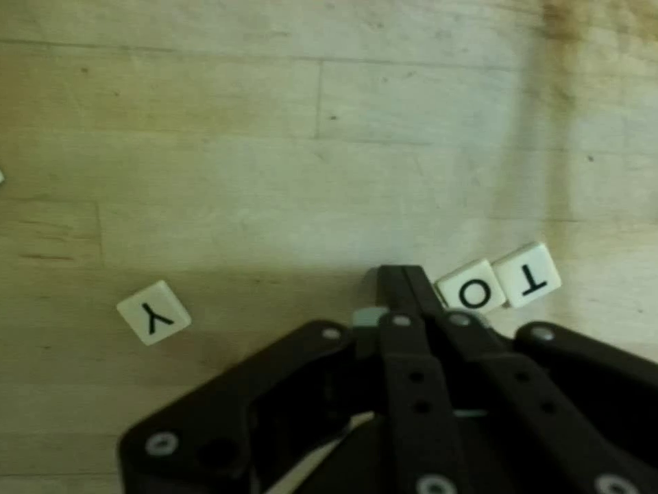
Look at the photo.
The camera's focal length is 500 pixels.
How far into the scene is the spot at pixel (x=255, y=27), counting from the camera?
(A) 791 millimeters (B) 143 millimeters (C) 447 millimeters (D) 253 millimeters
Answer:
(B) 143 millimeters
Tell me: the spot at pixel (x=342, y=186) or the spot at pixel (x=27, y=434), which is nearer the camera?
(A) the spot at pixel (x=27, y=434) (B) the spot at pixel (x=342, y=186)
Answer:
(B) the spot at pixel (x=342, y=186)
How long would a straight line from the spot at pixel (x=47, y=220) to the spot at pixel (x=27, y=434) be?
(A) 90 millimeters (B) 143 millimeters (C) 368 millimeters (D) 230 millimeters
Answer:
(A) 90 millimeters
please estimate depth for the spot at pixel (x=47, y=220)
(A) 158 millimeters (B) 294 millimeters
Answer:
(A) 158 millimeters
